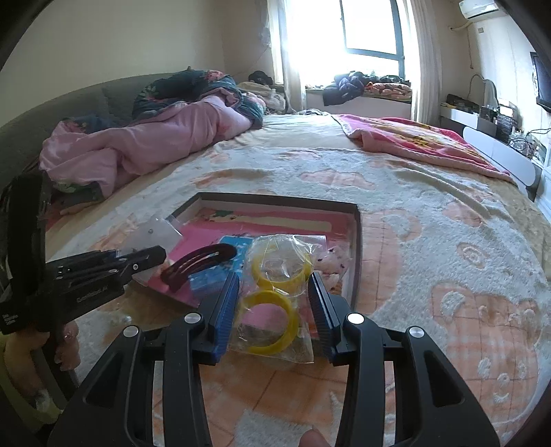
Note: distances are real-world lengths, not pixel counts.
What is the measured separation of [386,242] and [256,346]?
260 mm

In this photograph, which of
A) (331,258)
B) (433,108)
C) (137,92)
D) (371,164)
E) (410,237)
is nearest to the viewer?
(331,258)

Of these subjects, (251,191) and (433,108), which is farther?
(433,108)

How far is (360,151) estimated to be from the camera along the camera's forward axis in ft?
1.979

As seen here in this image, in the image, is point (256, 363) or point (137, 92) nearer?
point (256, 363)

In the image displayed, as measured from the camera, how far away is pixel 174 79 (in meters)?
0.922

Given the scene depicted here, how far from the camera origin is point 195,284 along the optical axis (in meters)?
0.218

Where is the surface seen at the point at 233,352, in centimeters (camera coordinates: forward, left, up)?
(17.5, 3.8, -12.2)

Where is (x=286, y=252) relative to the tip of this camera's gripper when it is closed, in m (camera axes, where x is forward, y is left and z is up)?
(0.001, -0.007, 0.020)

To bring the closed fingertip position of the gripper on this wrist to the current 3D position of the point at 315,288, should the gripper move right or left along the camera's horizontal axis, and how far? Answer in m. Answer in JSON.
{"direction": "right", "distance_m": 0.020}

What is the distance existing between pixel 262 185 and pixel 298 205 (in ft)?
0.520

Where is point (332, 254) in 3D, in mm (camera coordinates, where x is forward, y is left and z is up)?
(208, -60, -29)

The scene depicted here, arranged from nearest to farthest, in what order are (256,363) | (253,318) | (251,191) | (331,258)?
1. (253,318)
2. (256,363)
3. (331,258)
4. (251,191)

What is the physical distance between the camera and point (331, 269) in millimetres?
195

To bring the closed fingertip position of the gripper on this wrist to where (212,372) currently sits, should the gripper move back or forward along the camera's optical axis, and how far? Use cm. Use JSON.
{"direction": "forward", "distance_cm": 2.6}

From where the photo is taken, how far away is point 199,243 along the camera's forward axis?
32.1cm

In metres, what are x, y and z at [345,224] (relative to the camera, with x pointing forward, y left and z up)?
(0.317, -0.113, 0.002)

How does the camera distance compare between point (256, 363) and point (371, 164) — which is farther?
point (371, 164)

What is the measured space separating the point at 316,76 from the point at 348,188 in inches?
108.97

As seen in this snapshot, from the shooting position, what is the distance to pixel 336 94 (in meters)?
2.154

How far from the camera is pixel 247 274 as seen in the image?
12.8 centimetres

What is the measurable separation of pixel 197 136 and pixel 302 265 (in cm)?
79.5

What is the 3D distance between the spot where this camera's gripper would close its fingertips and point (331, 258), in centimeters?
9.4

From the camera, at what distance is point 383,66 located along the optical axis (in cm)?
210.2

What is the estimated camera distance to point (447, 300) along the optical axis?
0.180 metres

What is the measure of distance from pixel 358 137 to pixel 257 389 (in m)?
0.805

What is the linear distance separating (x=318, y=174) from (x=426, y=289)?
1.190 ft
